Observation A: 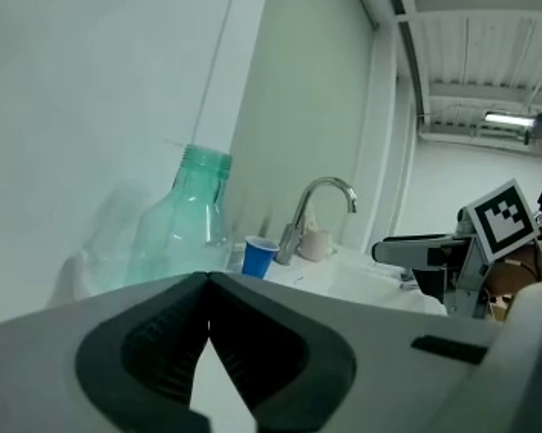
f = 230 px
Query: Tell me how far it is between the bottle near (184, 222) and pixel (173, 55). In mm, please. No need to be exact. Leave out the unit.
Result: 271
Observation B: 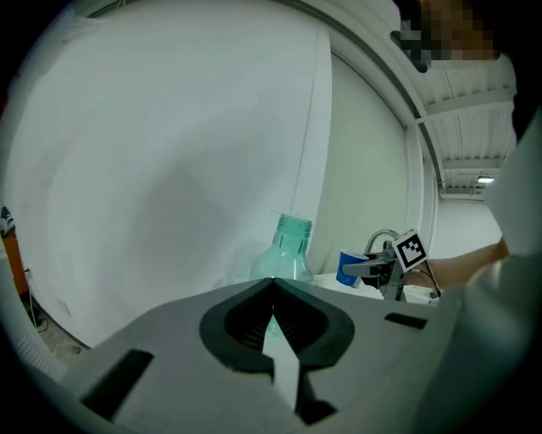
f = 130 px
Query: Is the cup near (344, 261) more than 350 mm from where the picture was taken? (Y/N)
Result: N
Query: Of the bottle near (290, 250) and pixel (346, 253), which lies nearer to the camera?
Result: bottle near (290, 250)
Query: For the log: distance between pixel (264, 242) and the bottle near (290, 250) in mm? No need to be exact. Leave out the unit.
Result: 133
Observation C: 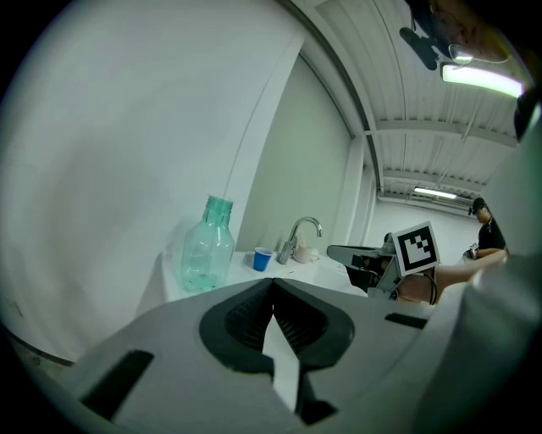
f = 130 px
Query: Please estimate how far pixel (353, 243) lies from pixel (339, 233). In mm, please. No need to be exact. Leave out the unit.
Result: 976
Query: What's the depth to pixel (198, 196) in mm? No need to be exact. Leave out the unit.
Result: 360
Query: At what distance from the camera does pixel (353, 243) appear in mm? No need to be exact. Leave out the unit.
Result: 2285
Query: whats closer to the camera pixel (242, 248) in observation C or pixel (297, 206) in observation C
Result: pixel (242, 248) in observation C
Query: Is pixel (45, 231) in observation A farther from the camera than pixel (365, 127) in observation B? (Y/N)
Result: N
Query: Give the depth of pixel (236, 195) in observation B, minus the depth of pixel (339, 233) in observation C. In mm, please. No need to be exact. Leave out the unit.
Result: -1362
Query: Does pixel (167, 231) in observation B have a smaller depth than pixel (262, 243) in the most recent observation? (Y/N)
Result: Y
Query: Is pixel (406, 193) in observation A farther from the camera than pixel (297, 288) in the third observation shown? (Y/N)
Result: Y
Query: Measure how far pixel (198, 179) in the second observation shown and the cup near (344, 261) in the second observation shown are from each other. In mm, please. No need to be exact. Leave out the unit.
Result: 396
